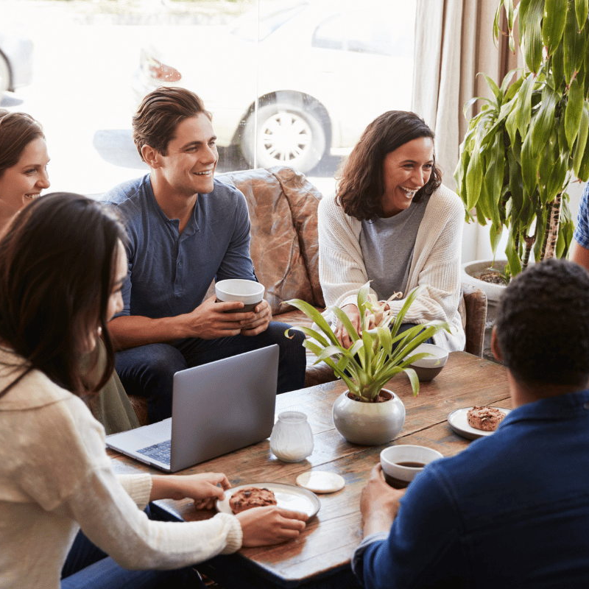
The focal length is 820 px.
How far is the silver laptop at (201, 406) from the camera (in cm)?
167.1
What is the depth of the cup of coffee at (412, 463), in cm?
158.1
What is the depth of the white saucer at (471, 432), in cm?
187.7
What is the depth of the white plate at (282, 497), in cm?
151.0
